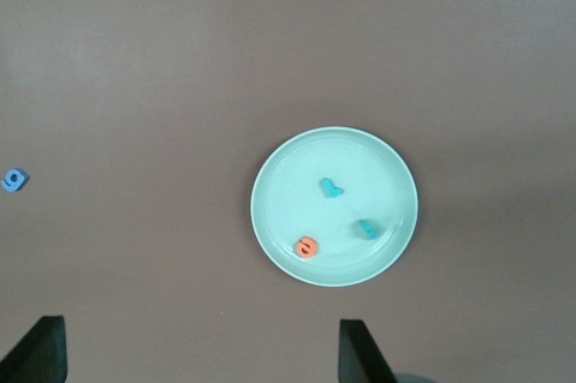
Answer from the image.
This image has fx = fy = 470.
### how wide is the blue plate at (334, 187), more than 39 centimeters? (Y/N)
N

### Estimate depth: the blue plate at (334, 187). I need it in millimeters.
573 millimeters.

